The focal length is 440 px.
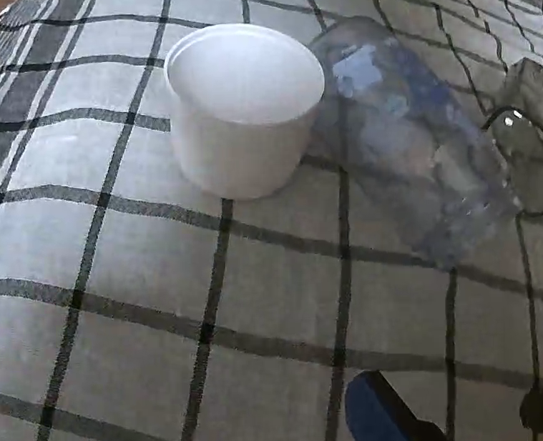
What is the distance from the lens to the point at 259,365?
179mm

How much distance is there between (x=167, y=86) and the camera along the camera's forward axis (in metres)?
0.169

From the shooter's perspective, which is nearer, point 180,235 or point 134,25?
point 180,235

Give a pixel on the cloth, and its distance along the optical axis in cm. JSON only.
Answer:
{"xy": [99, 337], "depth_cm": 17.2}

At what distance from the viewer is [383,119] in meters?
0.186

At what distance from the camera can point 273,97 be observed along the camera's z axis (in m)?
0.187

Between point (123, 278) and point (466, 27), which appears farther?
point (466, 27)

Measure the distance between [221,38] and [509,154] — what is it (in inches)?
8.34

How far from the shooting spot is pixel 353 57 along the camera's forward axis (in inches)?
7.52

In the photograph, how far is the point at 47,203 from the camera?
7.86 inches

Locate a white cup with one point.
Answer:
(241, 121)

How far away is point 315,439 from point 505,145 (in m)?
0.235

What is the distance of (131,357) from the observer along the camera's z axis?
0.559ft

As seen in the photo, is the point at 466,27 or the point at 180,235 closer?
the point at 180,235

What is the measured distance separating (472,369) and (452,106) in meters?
0.122

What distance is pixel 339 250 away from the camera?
0.214 m

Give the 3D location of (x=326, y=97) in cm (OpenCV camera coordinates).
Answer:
(2.7, -5.7, 20.0)

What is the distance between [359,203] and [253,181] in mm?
62

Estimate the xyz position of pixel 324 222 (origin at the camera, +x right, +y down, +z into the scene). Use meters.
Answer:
(0.027, 0.001, 0.220)
